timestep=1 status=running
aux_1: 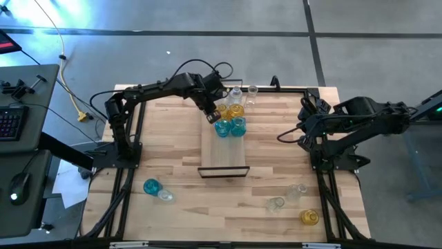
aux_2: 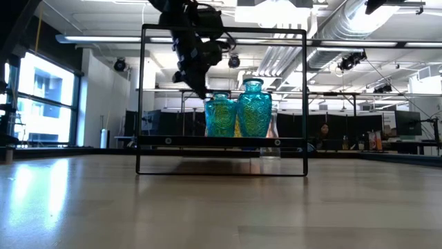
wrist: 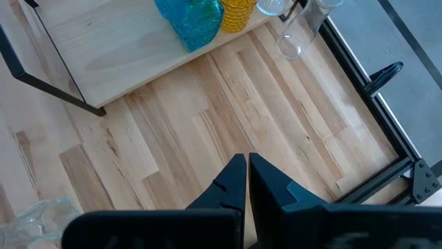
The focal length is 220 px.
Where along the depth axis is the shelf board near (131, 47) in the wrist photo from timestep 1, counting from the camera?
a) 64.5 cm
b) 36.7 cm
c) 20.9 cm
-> b)
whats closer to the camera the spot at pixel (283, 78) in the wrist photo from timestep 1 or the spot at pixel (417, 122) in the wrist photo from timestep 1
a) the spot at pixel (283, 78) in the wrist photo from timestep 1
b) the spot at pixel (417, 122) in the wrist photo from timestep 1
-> a)
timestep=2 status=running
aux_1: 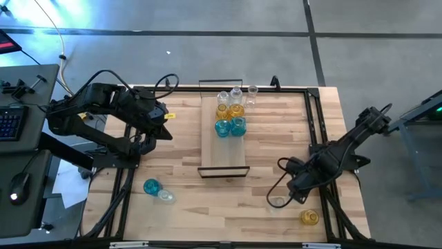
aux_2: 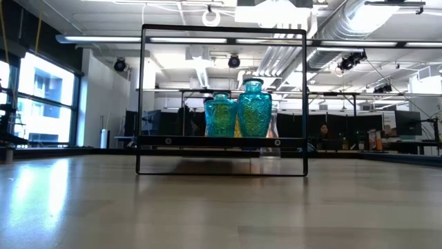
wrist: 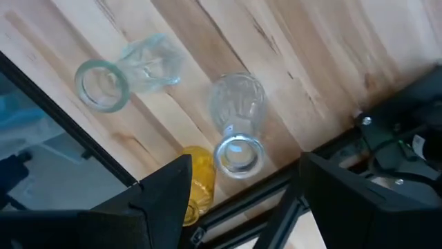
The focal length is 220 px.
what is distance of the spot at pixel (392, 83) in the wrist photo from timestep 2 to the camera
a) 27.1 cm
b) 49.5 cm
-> a)
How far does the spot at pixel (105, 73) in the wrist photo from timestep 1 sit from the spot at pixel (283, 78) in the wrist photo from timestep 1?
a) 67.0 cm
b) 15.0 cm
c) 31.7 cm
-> c)
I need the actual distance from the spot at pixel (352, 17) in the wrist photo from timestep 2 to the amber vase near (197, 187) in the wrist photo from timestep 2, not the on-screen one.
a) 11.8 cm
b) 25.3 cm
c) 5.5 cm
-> b)
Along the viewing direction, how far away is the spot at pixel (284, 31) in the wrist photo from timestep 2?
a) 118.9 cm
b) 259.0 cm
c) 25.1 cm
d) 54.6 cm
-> c)
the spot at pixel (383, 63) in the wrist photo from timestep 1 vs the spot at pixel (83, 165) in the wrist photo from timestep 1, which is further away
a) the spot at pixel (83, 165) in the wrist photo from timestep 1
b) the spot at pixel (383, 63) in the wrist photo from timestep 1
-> b)
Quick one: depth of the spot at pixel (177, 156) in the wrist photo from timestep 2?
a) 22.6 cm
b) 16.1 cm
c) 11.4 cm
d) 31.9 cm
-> d)
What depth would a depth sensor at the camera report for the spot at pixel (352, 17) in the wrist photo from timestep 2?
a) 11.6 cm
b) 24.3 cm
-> b)
